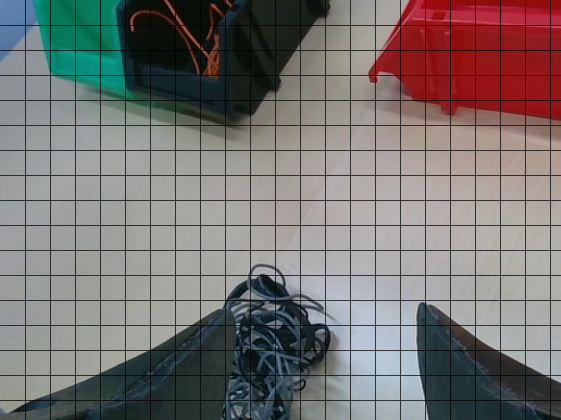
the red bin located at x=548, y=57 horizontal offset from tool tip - Right by 120 mm.
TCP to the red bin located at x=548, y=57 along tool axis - 163 mm.
